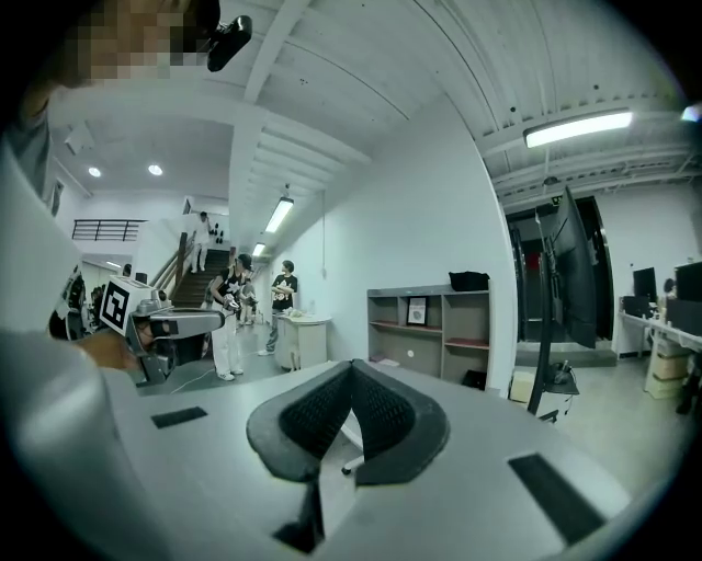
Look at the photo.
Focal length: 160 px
* **closer one (point [361, 149], point [422, 180]):** point [422, 180]
* **nearer to lens (point [258, 239] / point [460, 161]):** point [460, 161]
* **closer one (point [400, 339], point [299, 165]):** point [400, 339]
* **point [421, 278] depth estimate:** 111 cm
